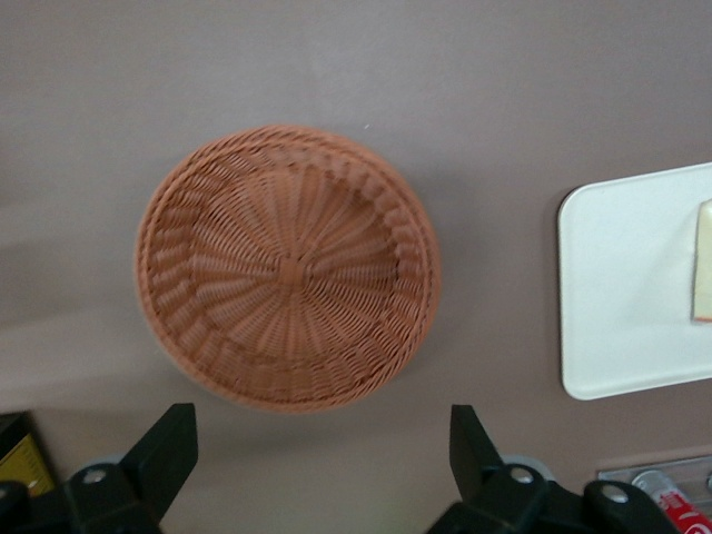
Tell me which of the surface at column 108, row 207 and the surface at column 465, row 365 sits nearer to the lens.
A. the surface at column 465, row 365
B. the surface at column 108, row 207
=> B
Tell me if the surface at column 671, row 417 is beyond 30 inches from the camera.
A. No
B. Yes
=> A
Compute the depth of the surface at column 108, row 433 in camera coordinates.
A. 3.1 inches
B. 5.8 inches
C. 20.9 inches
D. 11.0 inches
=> C
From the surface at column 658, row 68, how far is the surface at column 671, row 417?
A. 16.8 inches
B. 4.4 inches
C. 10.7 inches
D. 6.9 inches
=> A
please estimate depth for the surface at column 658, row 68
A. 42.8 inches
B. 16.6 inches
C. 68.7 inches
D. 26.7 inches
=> B
